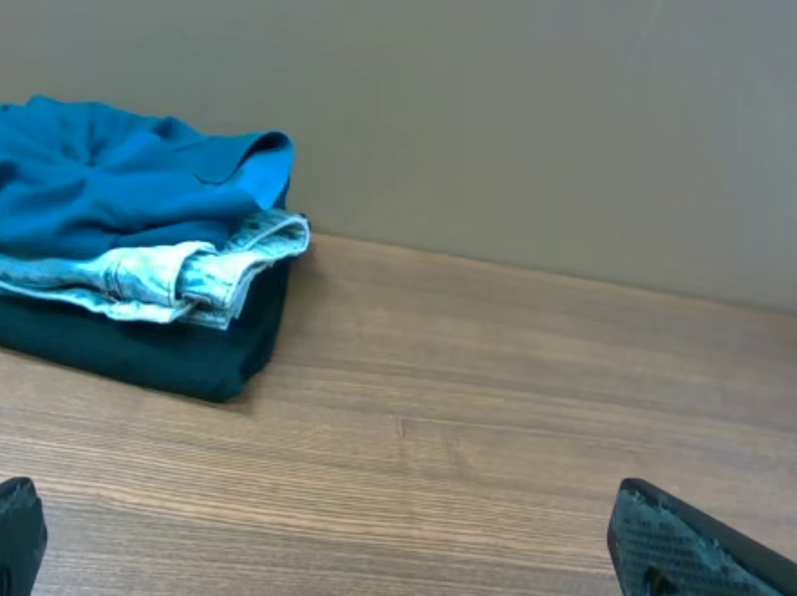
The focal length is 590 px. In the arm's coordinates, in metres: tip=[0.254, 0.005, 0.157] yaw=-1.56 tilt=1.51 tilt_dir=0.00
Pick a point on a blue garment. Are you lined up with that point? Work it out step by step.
Blue garment: at (51, 179)
Going straight down, the gripper lands: below the image
Error right in the image: about -0.171 m
Error up in the image: about 0.303 m
Image right, in the arm's axes = (cos(yaw), sin(yaw)) = (cos(-1.56), sin(-1.56)) = (0.011, -1.000)
Image up, in the arm's axes = (-sin(yaw), cos(yaw)) = (1.000, 0.011)
Move = error right * image right + error up * image up = -0.171 * (0.011, -1.000) + 0.303 * (1.000, 0.011) = (0.301, 0.174) m
Goal = tip + move = (0.254, 0.005) + (0.301, 0.174) = (0.555, 0.179) m
Length of the move = sqrt(0.301^2 + 0.174^2) = 0.348 m
Lined up (within 0.02 m)? 0.348 >= 0.02, so no
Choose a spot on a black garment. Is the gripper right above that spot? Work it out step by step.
Black garment: at (196, 362)
Going straight down, the gripper lands: below the image
Error right in the image: about -0.057 m
Error up in the image: about 0.236 m
Image right, in the arm's axes = (cos(yaw), sin(yaw)) = (cos(-1.56), sin(-1.56)) = (0.011, -1.000)
Image up, in the arm's axes = (-sin(yaw), cos(yaw)) = (1.000, 0.011)
Move = error right * image right + error up * image up = -0.057 * (0.011, -1.000) + 0.236 * (1.000, 0.011) = (0.235, 0.060) m
Goal = tip + move = (0.254, 0.005) + (0.235, 0.060) = (0.489, 0.065) m
Length of the move = sqrt(0.235^2 + 0.060^2) = 0.243 m
Lined up (within 0.02 m)? 0.243 >= 0.02, so no
